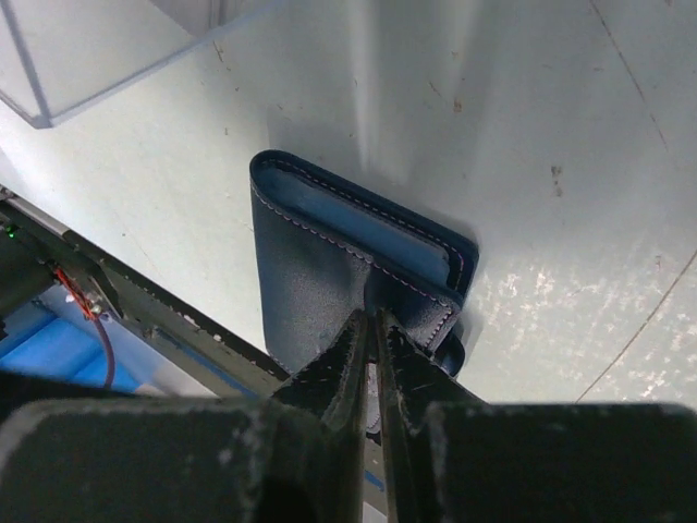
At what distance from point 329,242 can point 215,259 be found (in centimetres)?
11.4

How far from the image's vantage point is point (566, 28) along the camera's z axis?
0.256 ft

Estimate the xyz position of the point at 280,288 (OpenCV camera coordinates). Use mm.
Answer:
(-25, 10, 175)

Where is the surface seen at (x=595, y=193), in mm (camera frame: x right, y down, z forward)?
(51, -14, 94)

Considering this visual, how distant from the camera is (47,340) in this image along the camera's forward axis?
0.673m

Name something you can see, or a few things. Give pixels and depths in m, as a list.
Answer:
- table (671, 165): 0.082 m
- card holder (328, 246): 0.141 m

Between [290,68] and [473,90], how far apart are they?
52 mm

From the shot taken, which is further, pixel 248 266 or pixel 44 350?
pixel 44 350

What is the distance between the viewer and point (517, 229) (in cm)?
11.2

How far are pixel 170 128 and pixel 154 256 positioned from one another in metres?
0.130

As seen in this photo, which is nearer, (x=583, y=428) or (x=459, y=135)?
(x=583, y=428)

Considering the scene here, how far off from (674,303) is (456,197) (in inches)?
2.14

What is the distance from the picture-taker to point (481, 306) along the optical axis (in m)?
0.138

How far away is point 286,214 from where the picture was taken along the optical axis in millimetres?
142

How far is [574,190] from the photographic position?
97mm

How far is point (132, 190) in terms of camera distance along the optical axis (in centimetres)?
24.3

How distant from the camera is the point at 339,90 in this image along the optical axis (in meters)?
0.118

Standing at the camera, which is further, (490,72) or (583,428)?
(490,72)
